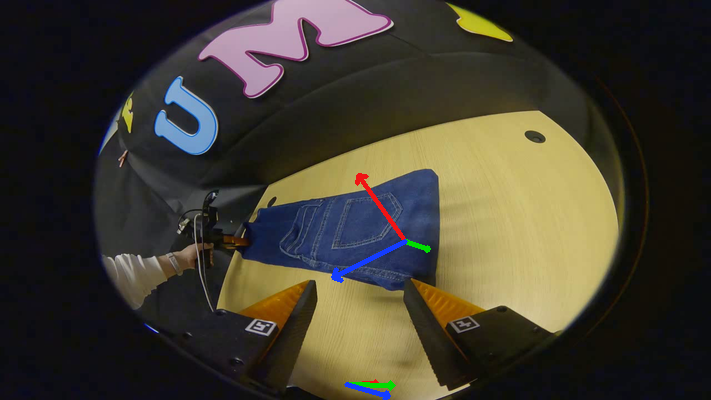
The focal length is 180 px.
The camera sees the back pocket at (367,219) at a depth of 31.6 cm.
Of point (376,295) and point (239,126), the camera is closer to point (376,295).
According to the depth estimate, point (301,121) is 40.6 cm from the camera.
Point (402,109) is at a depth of 37.4 cm.
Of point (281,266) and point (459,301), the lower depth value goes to point (459,301).
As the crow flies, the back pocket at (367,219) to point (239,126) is 46.2 cm.
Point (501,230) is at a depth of 20.1 cm.
